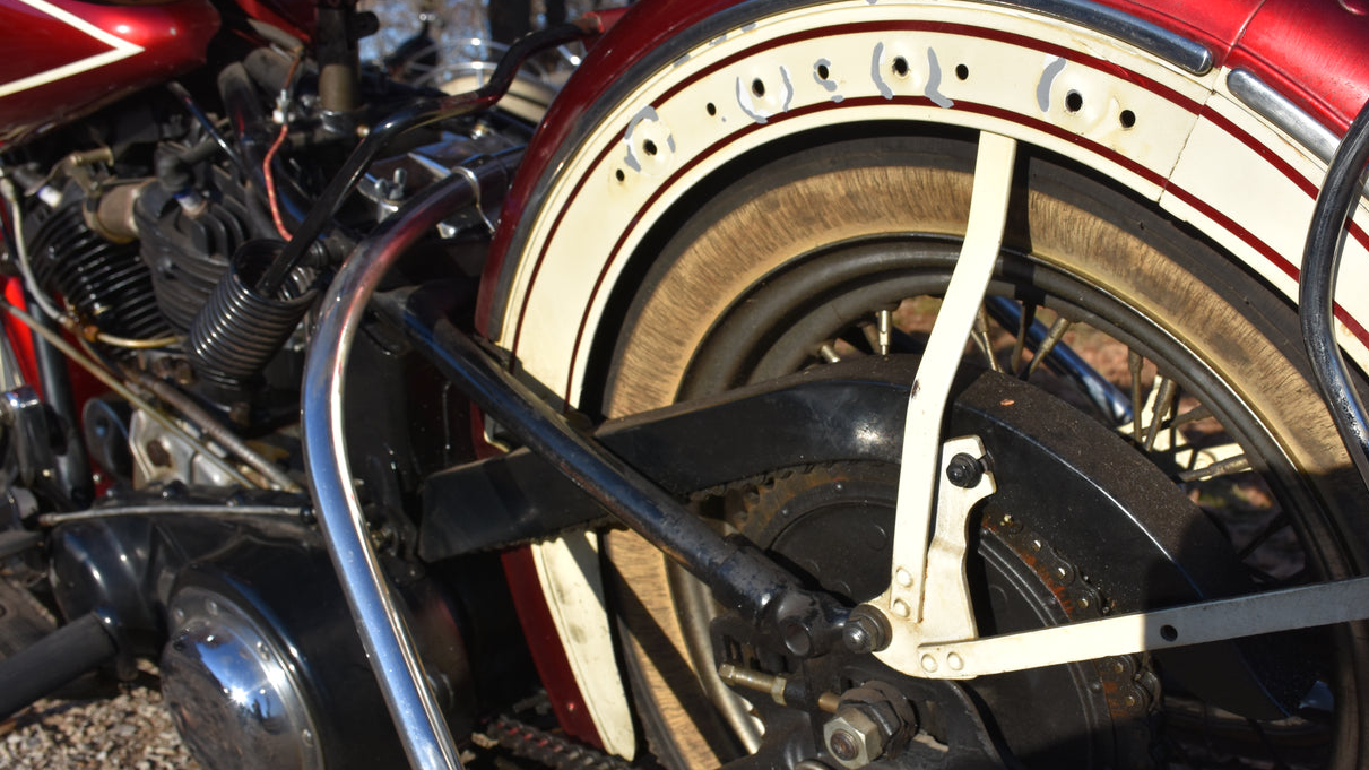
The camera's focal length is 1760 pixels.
range to the chrome round cover at pixel 242,704 (m)	1.269
the red wire at pixel 270,182 depth from viewpoint (m)	1.361
the surface at 921,629 camera depth (m)	1.067
